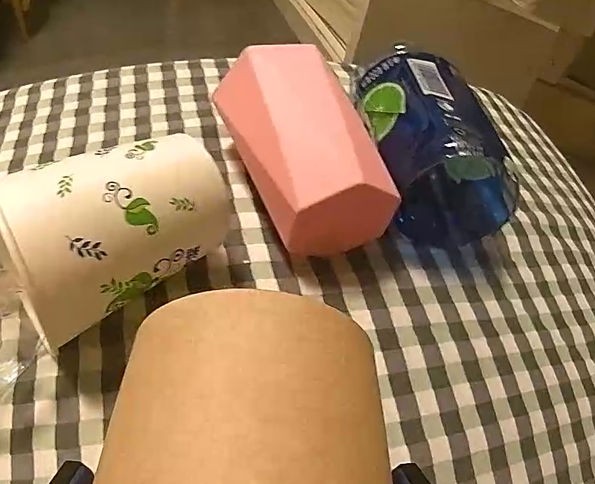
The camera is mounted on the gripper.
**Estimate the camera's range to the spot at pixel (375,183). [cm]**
That's 17.4 centimetres.

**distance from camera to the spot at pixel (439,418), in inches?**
Depth: 6.5 inches.

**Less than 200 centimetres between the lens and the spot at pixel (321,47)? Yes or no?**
Yes

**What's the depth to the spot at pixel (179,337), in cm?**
9.7 centimetres from the camera.

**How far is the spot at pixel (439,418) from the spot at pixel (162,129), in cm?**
About 21.0 centimetres.

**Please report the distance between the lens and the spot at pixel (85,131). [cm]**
The camera is 24.0 centimetres from the spot at pixel (85,131).

